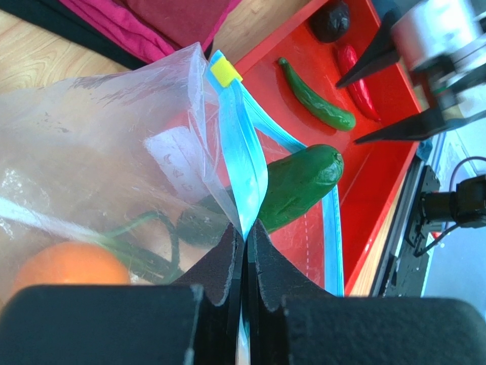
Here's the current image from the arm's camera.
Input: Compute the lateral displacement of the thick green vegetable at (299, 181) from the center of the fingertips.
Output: Right 30 mm.
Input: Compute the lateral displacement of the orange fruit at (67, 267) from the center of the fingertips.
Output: Left 126 mm.
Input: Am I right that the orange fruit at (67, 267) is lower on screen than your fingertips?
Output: Yes.
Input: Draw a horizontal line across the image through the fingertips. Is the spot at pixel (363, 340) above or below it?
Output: Below.
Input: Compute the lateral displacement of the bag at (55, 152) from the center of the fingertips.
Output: Left 161 mm.
